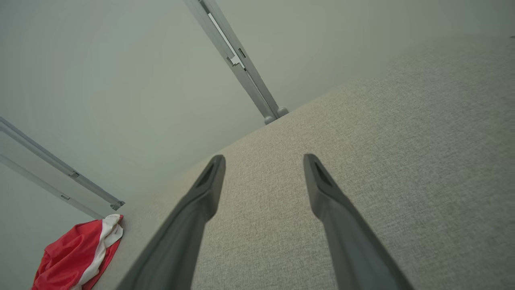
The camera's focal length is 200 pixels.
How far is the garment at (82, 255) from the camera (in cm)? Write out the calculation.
True size ~ 11.3 cm
Endpoints: (55, 241), (106, 267)
Apparent size = sqrt((106 - 55)**2 + (267 - 241)**2) = 57 px
Distance from the camera = focal length * true size / apparent size = 200 * 11.3 / 57 = 39.6 cm
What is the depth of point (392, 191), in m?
0.190
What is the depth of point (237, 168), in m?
0.366
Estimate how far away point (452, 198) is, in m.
0.160
